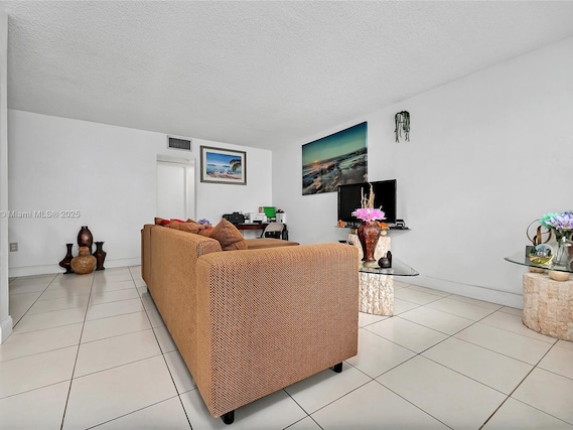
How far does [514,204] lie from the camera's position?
2.60 metres

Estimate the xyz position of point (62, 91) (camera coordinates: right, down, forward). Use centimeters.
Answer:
(-270, -149, 294)

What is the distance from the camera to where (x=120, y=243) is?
4170mm

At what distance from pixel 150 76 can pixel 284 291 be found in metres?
2.80

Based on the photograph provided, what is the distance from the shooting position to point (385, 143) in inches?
145

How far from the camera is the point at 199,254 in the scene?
44.7 inches

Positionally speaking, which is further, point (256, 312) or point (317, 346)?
point (317, 346)

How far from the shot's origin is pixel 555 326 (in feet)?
6.50

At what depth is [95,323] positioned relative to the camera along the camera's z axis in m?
2.01

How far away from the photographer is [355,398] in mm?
1259

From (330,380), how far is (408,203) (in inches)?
104

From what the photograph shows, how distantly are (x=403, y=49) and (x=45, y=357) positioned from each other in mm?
3607

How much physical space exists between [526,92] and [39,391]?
167 inches

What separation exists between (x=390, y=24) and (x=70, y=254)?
4874mm

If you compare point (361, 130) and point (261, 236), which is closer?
point (361, 130)

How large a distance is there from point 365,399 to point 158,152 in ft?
15.5

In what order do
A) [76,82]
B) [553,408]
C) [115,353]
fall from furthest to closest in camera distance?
1. [76,82]
2. [115,353]
3. [553,408]

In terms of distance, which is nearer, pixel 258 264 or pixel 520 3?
pixel 258 264

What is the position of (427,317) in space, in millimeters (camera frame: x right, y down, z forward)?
(1216, 893, 2304)

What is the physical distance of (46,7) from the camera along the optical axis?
5.82 feet

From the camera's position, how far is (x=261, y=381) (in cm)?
111

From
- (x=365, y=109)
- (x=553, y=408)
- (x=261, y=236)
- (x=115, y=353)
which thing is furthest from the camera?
(x=261, y=236)

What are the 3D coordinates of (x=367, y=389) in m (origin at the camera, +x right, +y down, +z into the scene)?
(0.40, 0.88, 1.33)
